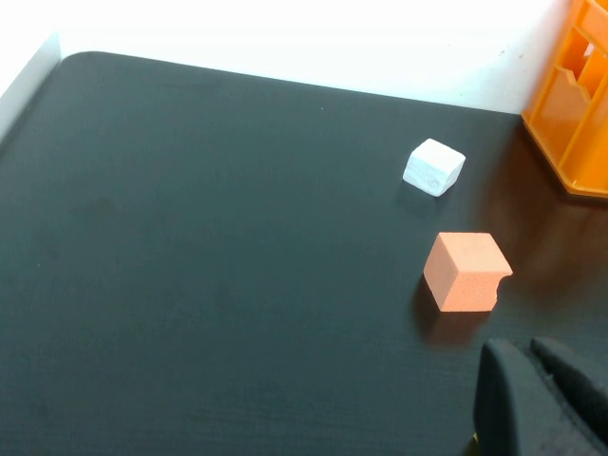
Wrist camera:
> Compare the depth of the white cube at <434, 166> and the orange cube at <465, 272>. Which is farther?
My answer is the white cube.
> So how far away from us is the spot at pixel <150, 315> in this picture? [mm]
Around 331 mm.
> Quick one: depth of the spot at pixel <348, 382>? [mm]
That's 315 mm.
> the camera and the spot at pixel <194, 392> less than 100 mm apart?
no
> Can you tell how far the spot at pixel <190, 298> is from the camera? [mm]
Close to 346 mm.
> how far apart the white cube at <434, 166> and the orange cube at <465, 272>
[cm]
That's roughly 13.7 cm.
